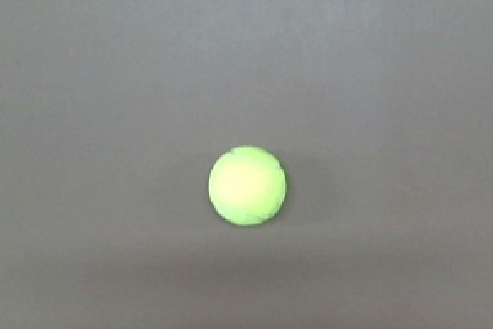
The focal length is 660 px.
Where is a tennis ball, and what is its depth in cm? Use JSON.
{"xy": [249, 184], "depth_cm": 53.6}
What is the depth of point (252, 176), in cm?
53.6
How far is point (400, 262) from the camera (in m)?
0.600
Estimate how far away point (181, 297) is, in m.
0.603
